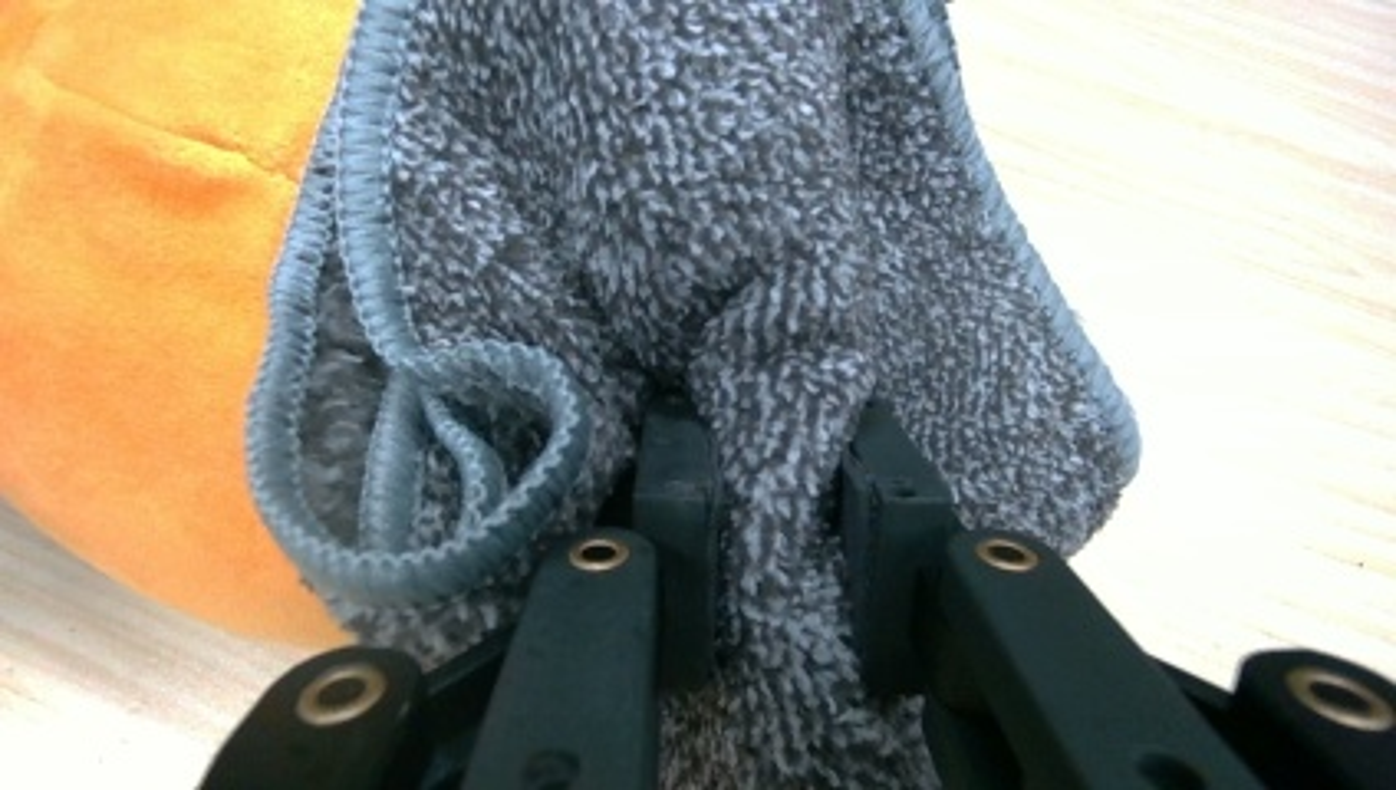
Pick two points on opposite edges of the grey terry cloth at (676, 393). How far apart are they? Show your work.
True span ≈ 11.7 cm
Edges: (255, 393), (1117, 393)
Apparent span = 1117 - 255 = 862 px
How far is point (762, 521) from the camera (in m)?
0.082
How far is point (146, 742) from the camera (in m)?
0.142
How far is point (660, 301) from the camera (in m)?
0.088
